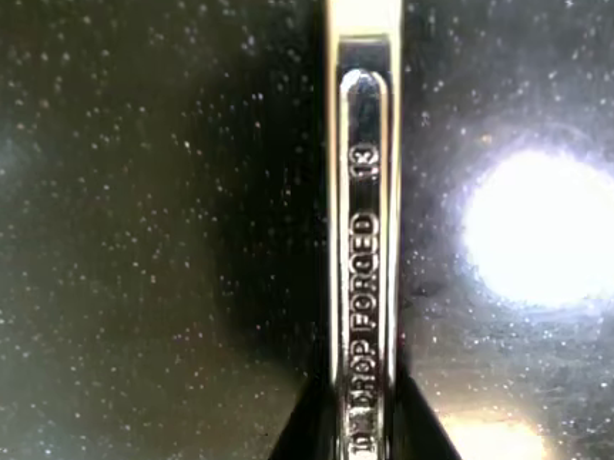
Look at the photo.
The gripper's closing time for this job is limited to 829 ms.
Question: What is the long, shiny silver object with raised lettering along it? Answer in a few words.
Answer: A metal wrench

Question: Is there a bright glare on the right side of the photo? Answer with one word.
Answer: Yes

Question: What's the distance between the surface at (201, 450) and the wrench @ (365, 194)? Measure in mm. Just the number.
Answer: 66

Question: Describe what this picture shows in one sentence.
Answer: A shiny metal wrench stamped with "DROP FORGED" and the number 13 lies upright in the view on a dark, speckled surface with bright reflections.

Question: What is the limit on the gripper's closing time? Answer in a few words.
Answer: 829 ms

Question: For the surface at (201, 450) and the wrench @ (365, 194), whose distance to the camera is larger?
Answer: surface at (201, 450)

